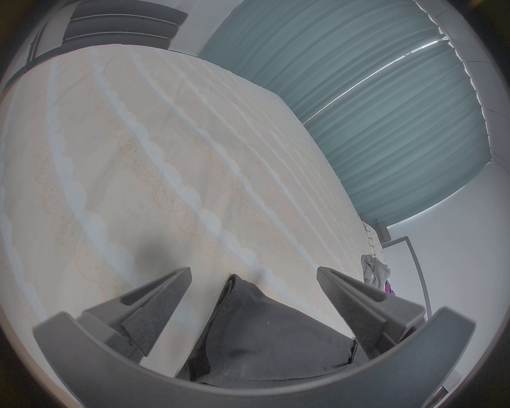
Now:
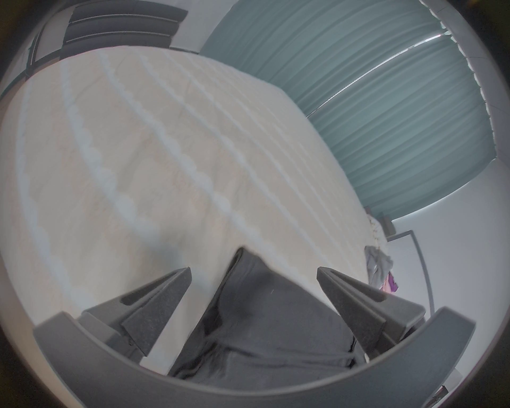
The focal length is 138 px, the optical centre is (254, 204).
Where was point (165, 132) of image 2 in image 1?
[147, 137]
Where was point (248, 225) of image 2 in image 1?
[241, 247]
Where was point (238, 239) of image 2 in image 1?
[229, 265]
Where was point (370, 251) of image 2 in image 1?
[367, 261]
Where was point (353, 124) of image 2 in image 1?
[349, 131]
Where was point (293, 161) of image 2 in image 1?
[291, 170]
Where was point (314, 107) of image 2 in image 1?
[310, 113]
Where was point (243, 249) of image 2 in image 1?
[236, 277]
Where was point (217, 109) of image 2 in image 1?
[210, 113]
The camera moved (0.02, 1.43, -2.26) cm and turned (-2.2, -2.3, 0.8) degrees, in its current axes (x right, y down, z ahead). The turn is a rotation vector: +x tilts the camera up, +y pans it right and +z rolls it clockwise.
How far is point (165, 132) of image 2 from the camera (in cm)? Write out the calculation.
Match in image 1: (147, 137)
Lens distortion: too large to triangulate
Depth ≈ 13.3 cm
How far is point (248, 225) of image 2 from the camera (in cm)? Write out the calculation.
Match in image 1: (241, 247)
Lens distortion: small
Without the rotation = (241, 247) rotated by (2.2, 2.3, -0.8) degrees = (247, 241)
Shift in y = 241 - 225 = 16 px
Pixels from centre = 241 - 204 = 37 px
Depth = (focal length * move down - pixels from centre * move ahead) / shift = (138 * 1.43 - 37 * (-2.26)) / 16 = (197.34 - (-83.62)) / 16 = 280.96 / 16 = 17.6 cm
